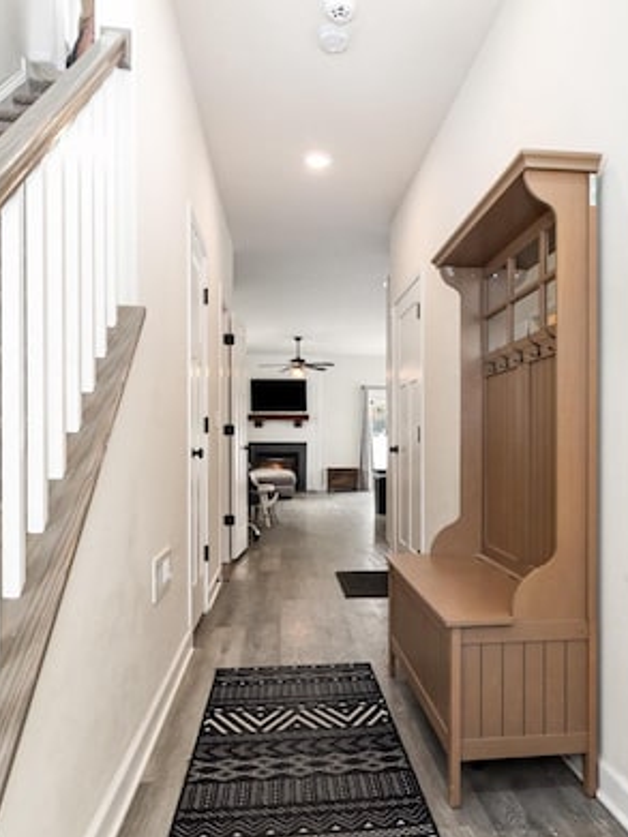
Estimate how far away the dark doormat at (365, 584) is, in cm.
438.3
